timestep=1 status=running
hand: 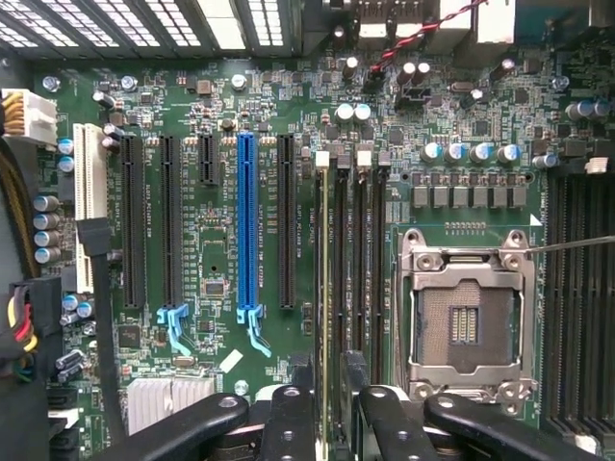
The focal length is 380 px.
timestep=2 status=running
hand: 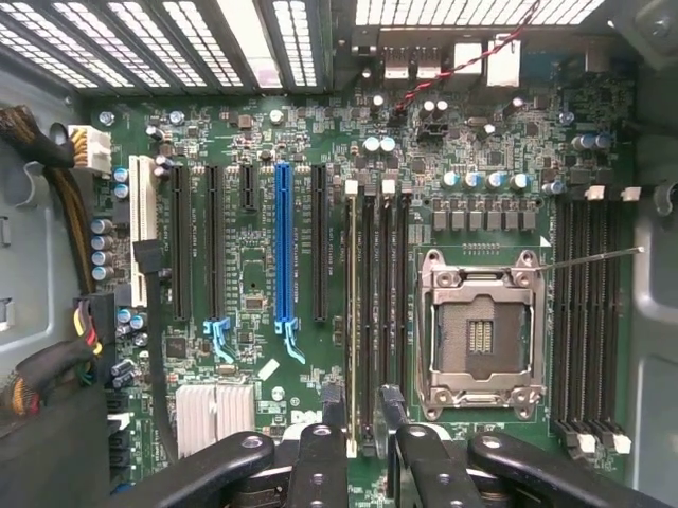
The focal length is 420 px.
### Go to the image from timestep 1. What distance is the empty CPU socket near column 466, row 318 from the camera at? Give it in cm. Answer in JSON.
{"answer_cm": 20.4}

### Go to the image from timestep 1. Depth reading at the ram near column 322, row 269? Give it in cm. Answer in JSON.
{"answer_cm": 20.1}

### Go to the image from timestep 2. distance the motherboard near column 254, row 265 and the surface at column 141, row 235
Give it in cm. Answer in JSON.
{"answer_cm": 6.5}

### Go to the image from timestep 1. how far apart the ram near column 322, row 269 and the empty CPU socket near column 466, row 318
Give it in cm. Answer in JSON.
{"answer_cm": 8.2}

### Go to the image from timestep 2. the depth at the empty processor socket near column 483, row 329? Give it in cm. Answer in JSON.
{"answer_cm": 24.8}

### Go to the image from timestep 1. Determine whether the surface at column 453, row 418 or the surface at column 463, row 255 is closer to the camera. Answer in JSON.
{"answer": "surface at column 453, row 418"}

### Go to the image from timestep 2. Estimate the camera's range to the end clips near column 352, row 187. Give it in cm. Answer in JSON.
{"answer_cm": 22.7}

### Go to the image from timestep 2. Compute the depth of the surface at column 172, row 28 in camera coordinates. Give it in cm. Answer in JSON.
{"answer_cm": 16.8}

